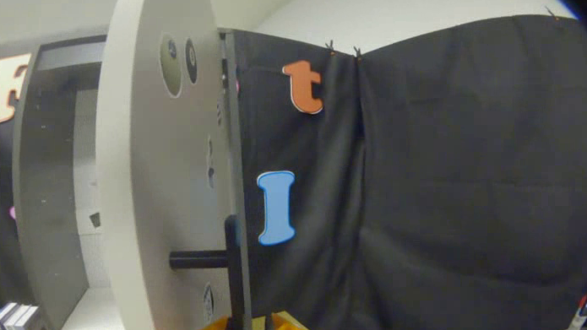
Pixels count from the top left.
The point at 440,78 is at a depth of 954 mm.
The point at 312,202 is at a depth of 1082 mm.
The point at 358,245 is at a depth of 1184 mm.
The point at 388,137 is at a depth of 1144 mm.
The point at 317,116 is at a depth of 1133 mm.
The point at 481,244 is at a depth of 778 mm.
